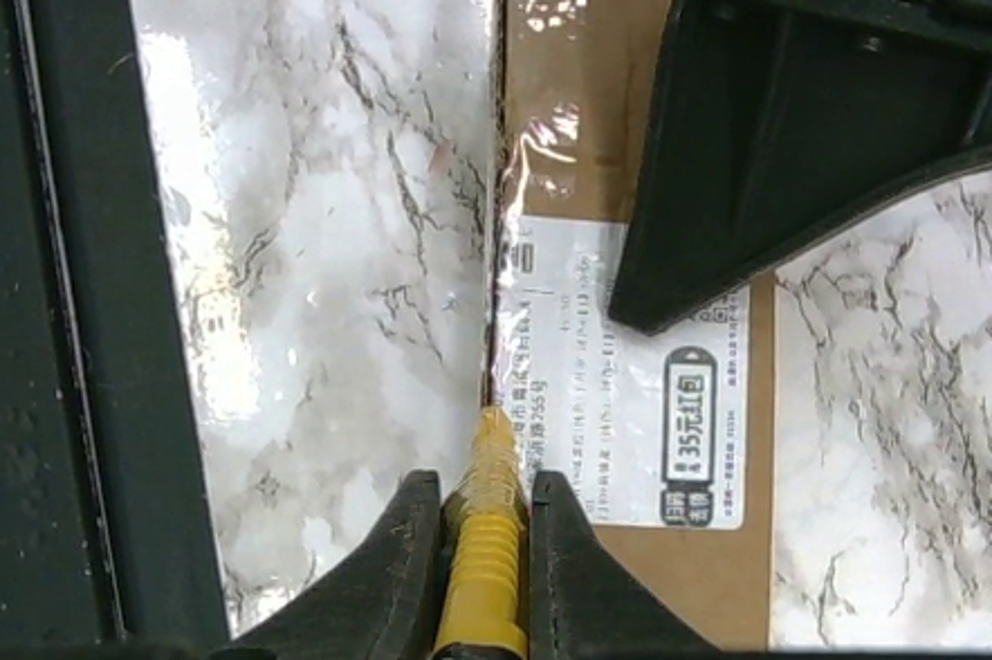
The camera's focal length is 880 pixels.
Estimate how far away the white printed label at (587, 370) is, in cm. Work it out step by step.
Actual size ~ 6.3 cm
Opposite edges: (494, 367), (746, 377)
Size in the image = sqrt((746 - 494)**2 + (377 - 367)**2) = 252 px
Depth = focal length * actual size / size in the image = 880 * 6.3 / 252 = 22.0 cm
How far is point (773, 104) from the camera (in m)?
0.178
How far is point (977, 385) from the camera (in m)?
0.302
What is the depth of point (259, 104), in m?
0.288
